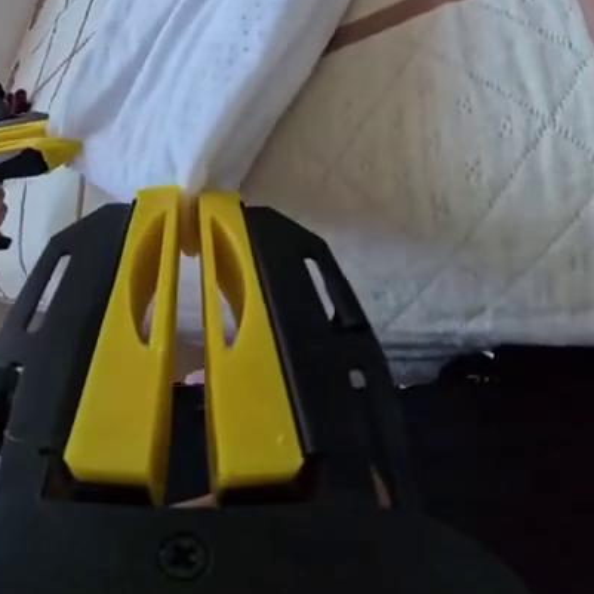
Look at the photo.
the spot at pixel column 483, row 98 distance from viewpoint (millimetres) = 136
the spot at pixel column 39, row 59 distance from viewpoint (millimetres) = 651
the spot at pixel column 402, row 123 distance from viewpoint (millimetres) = 161
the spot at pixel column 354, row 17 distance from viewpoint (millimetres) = 171
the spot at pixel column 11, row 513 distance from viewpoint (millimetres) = 44
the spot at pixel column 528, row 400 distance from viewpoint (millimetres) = 172
